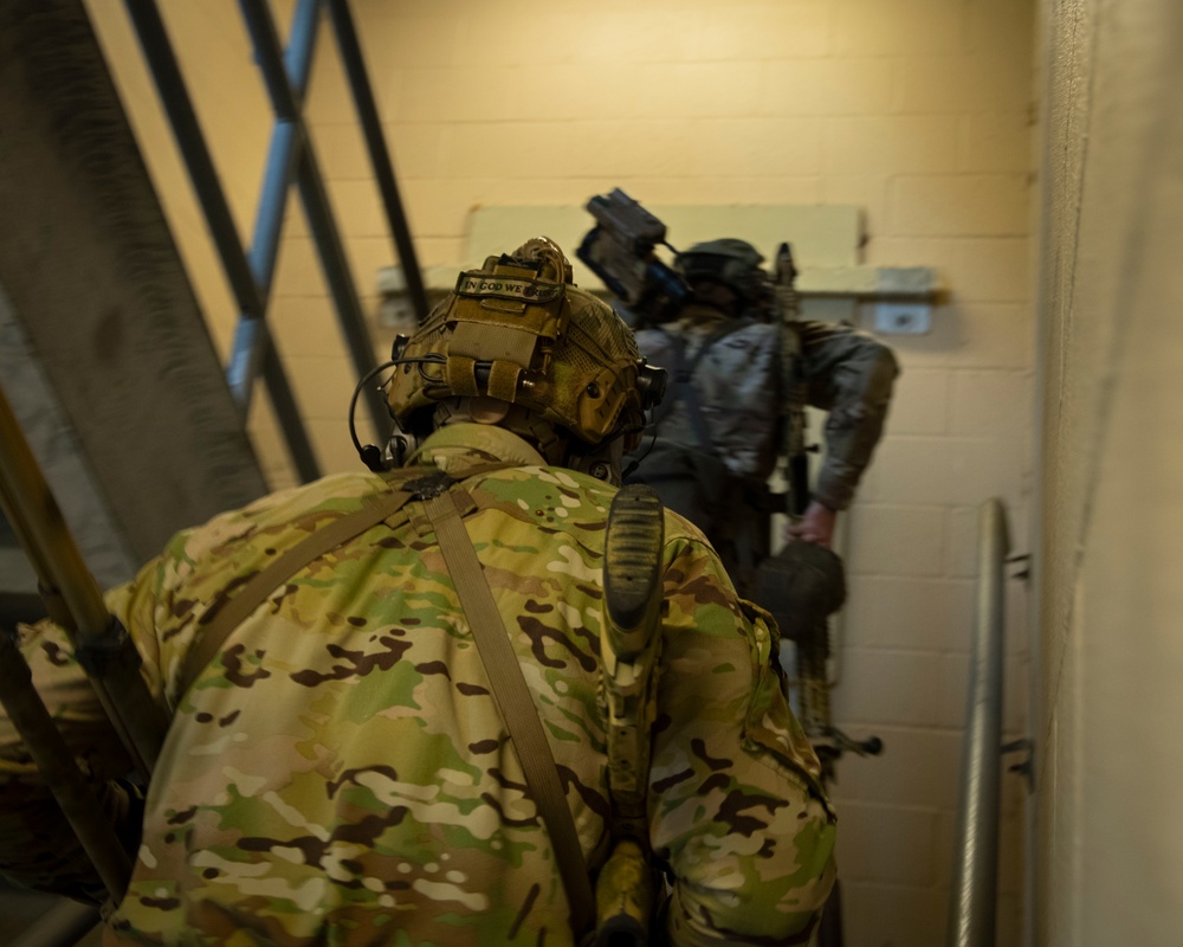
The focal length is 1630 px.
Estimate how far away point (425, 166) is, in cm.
371.5
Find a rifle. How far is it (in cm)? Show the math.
Position in the image: (793, 380)
Edges: (783, 243), (800, 515)
Size in pixels = sqrt((800 - 783)^2 + (515 - 243)^2) = 273 px
Physical size ≈ 45.7 cm
Depth = focal length * physical size / size in pixels = 1630 * 45.7 / 273 = 272.9 cm
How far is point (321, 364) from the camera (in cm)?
363.4
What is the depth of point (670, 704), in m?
1.686
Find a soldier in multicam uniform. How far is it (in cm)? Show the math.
Position in the image: (754, 403)
Edges: (732, 239), (750, 591)
Size in pixels = sqrt((750 - 732)^2 + (591 - 239)^2) = 352 px
Physical size ≈ 59.9 cm
Depth = focal length * physical size / size in pixels = 1630 * 59.9 / 352 = 277.4 cm
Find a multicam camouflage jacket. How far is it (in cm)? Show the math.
Position in the image: (764, 397)
Edges: (641, 352), (883, 423)
Size in pixels = sqrt((883 - 641)^2 + (423 - 352)^2) = 252 px
Physical size ≈ 42.8 cm
Depth = focal length * physical size / size in pixels = 1630 * 42.8 / 252 = 276.8 cm
